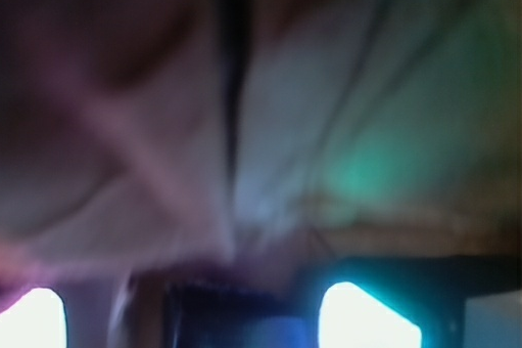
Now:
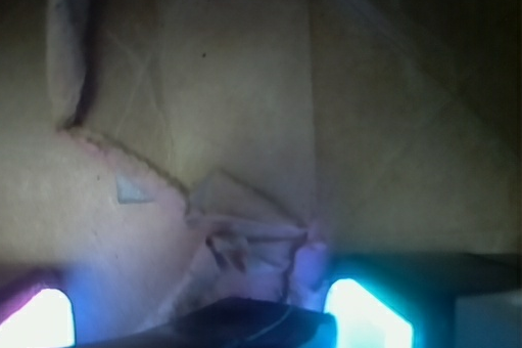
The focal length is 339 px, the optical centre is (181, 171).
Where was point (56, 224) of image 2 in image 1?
out of view
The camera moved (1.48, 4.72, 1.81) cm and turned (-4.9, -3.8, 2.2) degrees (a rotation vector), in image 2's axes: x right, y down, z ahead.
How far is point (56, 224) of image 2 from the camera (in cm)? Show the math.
Same point in image 1: out of view, so can't triangulate
Depth by eye ≈ 6.5 cm
